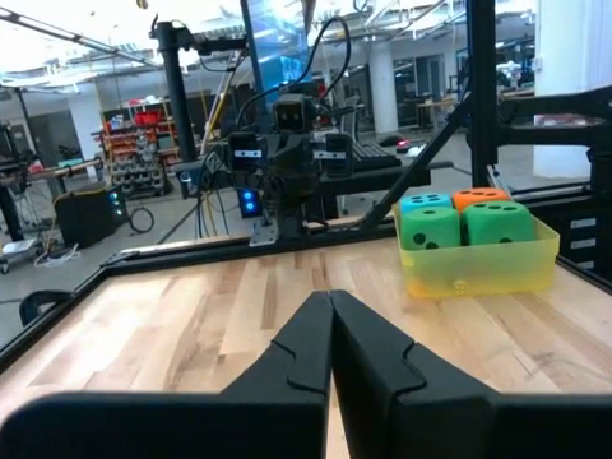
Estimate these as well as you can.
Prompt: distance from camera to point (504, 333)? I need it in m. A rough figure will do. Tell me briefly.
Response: Estimated at 0.4m.

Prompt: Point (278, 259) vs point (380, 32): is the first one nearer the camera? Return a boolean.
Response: True

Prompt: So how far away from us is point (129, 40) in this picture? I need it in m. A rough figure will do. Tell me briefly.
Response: Maybe 5.0m.

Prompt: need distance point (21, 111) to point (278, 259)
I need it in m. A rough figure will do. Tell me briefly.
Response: Looks like 5.7m.

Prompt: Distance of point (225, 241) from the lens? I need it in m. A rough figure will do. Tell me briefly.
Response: About 0.8m from the camera.

